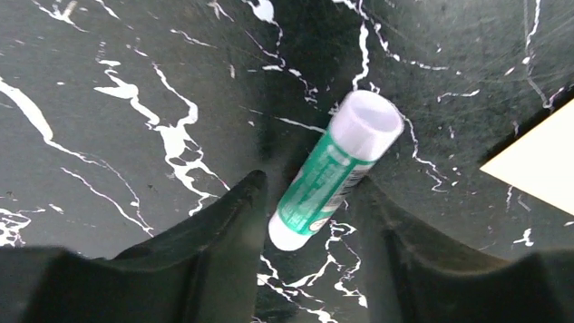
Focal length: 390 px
To grasp the green-and-white glue stick, the gripper must open about 2 centimetres.
Relative to the camera, the green-and-white glue stick sits at a depth of 13 centimetres.
